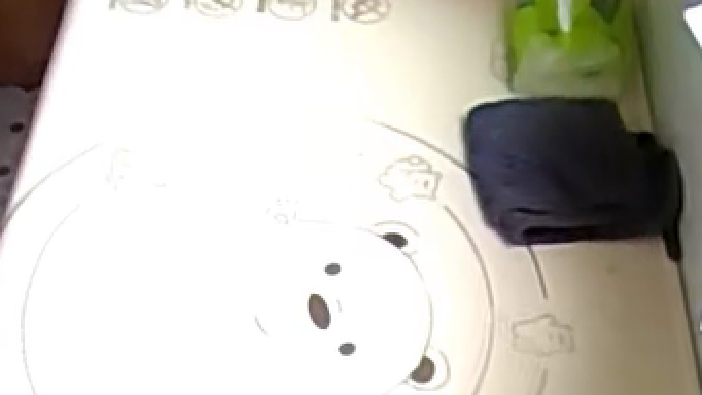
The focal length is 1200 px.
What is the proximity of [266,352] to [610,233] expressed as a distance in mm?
267

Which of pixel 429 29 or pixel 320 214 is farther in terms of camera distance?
pixel 429 29

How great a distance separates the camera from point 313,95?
3.312ft

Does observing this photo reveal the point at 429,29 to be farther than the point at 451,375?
Yes

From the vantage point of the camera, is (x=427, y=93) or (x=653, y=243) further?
(x=427, y=93)

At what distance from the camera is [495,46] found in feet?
3.306

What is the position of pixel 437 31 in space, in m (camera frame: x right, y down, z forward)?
(0.073, -0.139, 1.019)

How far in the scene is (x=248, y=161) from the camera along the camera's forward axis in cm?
95.1

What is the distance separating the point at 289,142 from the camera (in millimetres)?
968

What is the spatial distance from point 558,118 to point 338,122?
17.6 centimetres

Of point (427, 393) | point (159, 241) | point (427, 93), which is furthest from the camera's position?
point (427, 93)

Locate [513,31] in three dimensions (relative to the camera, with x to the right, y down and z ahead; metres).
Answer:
(0.134, -0.136, 0.999)

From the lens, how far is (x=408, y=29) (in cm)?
102.5

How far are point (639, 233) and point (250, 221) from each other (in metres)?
0.285

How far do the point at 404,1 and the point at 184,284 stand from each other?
337 mm

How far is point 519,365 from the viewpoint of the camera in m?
0.814

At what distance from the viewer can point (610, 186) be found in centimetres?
89.1

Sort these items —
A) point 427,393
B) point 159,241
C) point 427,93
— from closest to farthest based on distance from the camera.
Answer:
point 427,393, point 159,241, point 427,93

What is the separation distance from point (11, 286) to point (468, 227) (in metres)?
0.337

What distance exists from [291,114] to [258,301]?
213 millimetres

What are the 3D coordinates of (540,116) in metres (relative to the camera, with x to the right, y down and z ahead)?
(0.150, -0.065, 0.963)

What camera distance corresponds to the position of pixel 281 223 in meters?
0.897

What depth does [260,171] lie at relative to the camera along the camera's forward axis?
93.5 centimetres
